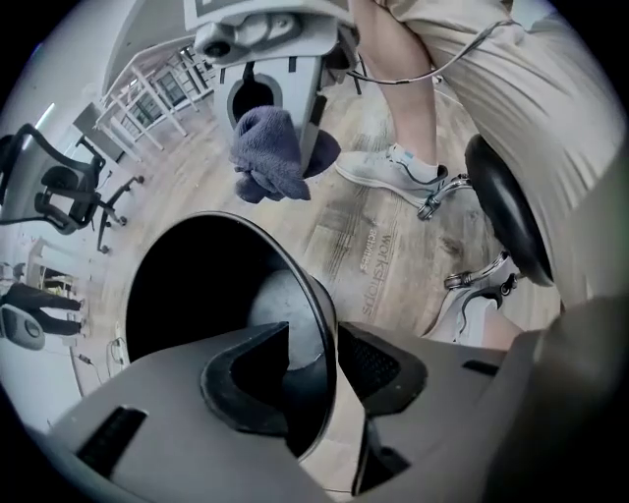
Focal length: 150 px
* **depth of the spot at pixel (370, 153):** 344 mm
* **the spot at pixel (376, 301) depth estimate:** 295 mm
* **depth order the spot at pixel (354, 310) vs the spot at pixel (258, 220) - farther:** the spot at pixel (258, 220)
